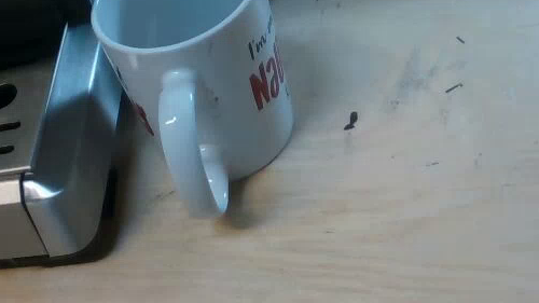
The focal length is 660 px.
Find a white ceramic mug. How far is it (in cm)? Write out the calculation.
Position in the image: (225, 126)
Endpoints: (136, 109), (275, 39)
Apparent size = √((275 - 136)² + (109 - 39)²) = 156 px
True size ≈ 7.5 cm
Depth = focal length · true size / apparent size = 660 · 7.5 / 156 = 31.7 cm
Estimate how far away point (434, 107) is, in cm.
35.0
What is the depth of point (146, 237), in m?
0.352
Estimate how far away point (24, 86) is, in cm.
35.3
